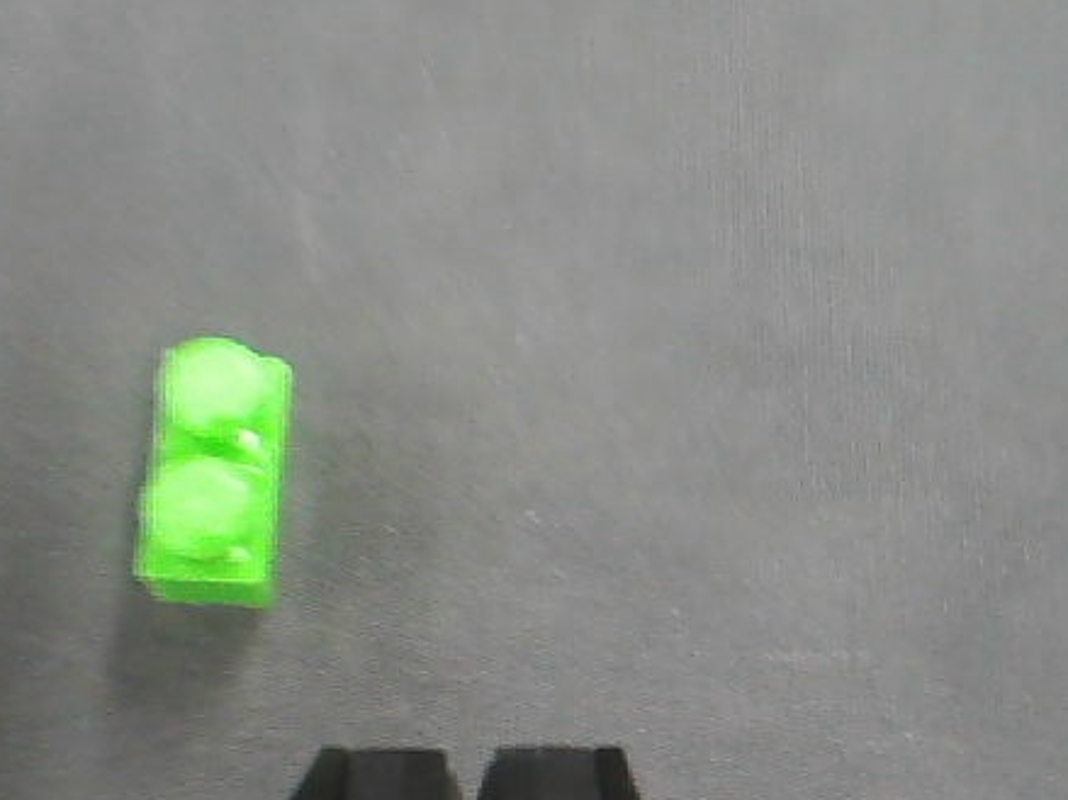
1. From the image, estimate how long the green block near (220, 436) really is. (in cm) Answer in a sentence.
The longest visible dimension of the green block near (220, 436) is 7 centimeters.
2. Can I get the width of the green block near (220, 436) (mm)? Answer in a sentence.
The real width of the green block near (220, 436) is roughly 33 millimeters.
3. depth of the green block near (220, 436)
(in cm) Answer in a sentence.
The green block near (220, 436) lies at roughly 30 centimeters from the camera.
